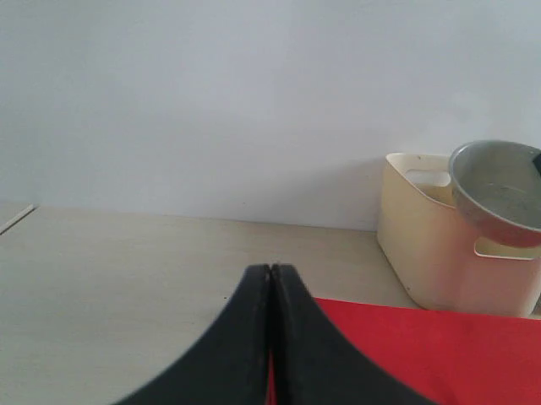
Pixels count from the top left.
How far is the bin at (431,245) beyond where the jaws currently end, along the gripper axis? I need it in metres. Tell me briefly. To be level with the bin at (431,245), the gripper must still advance 0.341m.
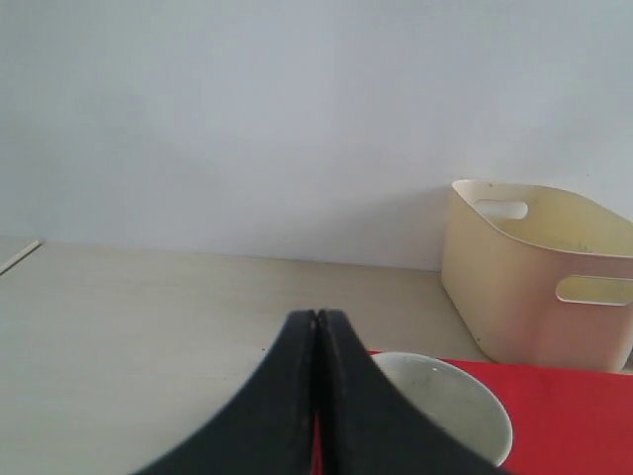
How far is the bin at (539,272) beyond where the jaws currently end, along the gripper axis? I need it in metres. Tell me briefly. To be level with the bin at (539,272), the gripper must still advance 0.316m.
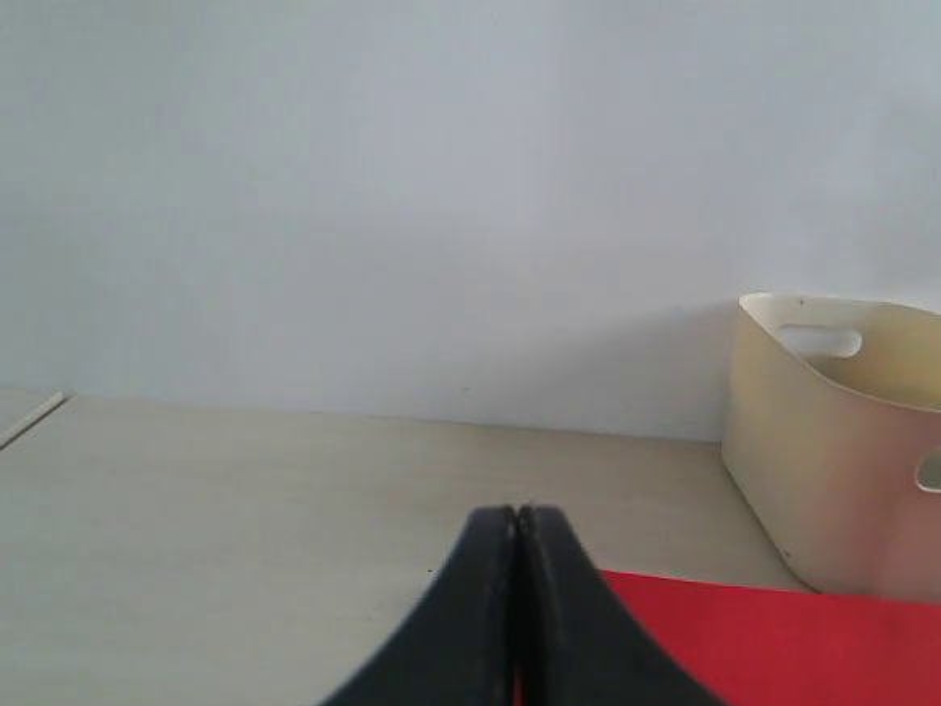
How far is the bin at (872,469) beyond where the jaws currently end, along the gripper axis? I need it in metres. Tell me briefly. To be level with the bin at (872,469), the gripper must still advance 0.319m.
